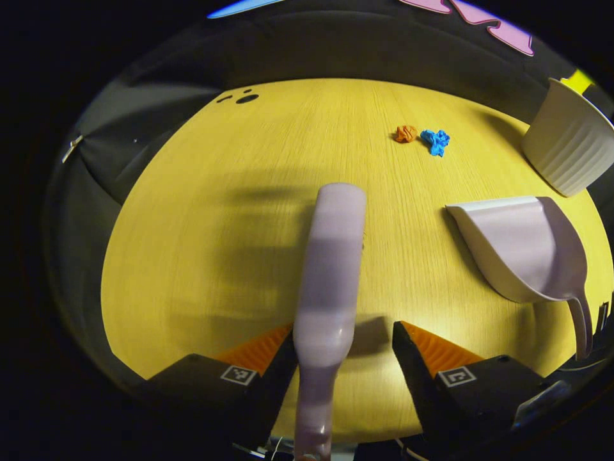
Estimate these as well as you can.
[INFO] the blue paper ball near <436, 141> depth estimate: 221 mm
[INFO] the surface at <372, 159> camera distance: 234 mm
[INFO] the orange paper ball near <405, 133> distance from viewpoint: 228 mm
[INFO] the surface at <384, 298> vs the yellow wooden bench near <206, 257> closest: the surface at <384, 298>
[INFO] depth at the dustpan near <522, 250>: 142 mm
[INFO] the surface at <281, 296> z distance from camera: 177 mm
